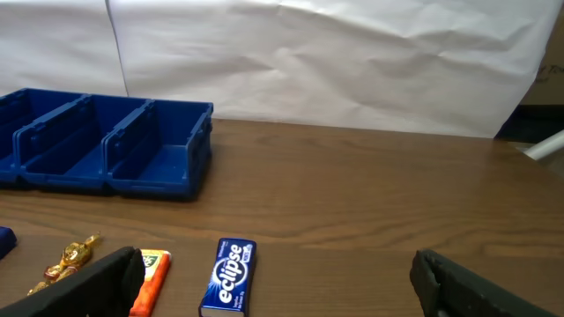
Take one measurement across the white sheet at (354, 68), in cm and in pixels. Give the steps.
Real size ≈ 80.4 cm
Edges: (124, 68), (536, 68)
Size in the image = 536 - 124 = 412 px
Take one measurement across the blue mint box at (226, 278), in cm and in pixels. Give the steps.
Real size ≈ 3.5 cm
Edges: (211, 276), (251, 282)
Size in the image = sqrt((251 - 211)^2 + (282 - 276)^2) = 40 px
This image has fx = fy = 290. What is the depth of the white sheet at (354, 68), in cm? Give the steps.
Depth = focal length * real size / size in the image = 290 * 80.4 / 412 = 56.6 cm
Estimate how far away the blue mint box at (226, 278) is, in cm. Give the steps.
Depth = focal length * real size / size in the image = 290 * 3.5 / 40 = 25.4 cm
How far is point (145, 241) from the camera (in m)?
0.31
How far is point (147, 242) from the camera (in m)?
0.31
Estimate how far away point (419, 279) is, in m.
0.09
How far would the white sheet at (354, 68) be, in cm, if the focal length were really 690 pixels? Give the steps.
Depth = focal length * real size / size in the image = 690 * 80.4 / 412 = 134.7 cm
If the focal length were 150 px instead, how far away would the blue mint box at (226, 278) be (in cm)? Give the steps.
Depth = focal length * real size / size in the image = 150 * 3.5 / 40 = 13.1 cm
